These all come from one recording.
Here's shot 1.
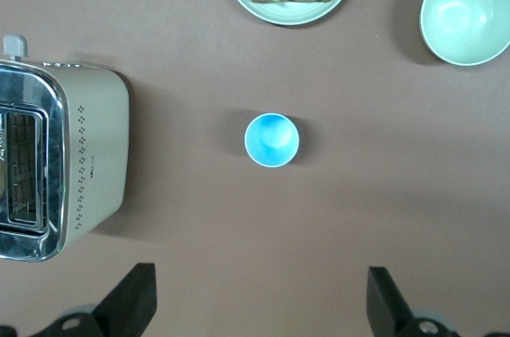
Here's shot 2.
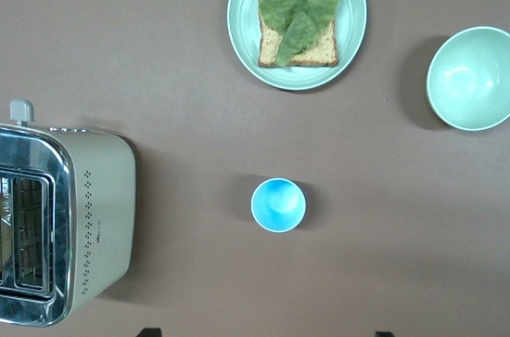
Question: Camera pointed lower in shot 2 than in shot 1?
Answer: no

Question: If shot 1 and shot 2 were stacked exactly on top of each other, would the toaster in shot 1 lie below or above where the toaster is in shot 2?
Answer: above

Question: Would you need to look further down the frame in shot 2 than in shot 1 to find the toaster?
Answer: yes

